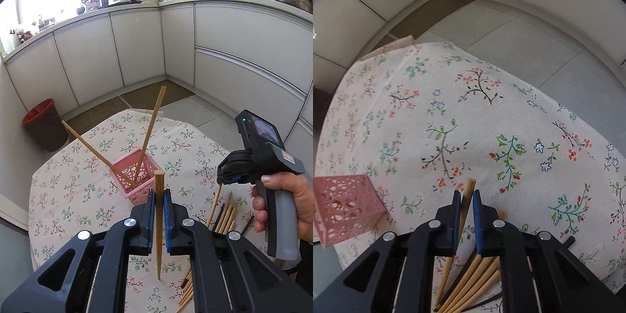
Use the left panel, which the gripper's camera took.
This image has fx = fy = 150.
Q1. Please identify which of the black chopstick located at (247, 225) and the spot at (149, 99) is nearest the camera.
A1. The black chopstick located at (247, 225)

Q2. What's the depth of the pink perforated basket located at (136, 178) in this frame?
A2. 0.288 metres

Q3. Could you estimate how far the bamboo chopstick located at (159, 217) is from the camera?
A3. 0.119 metres

